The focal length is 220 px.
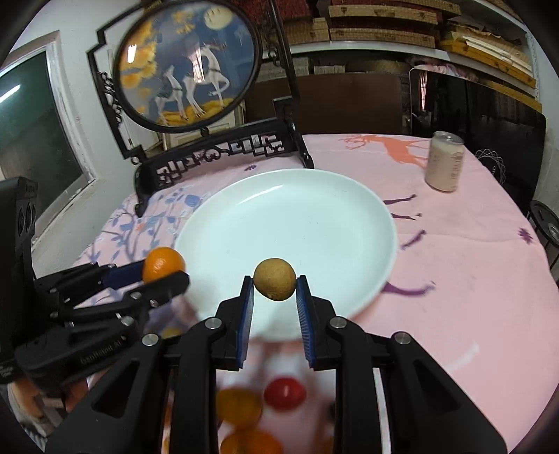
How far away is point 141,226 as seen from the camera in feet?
1.214

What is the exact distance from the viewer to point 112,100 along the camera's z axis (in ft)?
0.965

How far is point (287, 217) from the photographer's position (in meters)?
0.290

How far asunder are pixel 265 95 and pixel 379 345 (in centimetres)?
117.8

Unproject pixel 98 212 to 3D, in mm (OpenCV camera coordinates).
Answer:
(-1057, -95, 949)

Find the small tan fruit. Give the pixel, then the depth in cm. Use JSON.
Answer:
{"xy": [274, 278], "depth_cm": 11.2}

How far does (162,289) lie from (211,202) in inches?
7.79

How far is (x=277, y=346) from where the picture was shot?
0.171 meters

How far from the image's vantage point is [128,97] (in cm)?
29.7

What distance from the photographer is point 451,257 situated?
0.187 meters

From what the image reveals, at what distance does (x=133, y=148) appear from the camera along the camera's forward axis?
14.89 inches

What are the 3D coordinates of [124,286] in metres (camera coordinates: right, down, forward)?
(-0.129, 0.049, 0.145)

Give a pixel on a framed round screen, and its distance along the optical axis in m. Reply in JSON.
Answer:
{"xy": [185, 66], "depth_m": 0.297}

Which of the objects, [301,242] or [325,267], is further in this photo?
[301,242]

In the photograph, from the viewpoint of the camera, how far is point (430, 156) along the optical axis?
269 mm

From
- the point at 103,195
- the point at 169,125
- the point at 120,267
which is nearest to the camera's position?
the point at 120,267

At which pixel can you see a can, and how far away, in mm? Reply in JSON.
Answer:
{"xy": [445, 162], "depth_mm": 245}

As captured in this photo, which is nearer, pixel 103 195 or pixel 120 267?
pixel 120 267

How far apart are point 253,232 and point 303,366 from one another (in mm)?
178

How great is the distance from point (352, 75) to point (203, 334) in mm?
1118
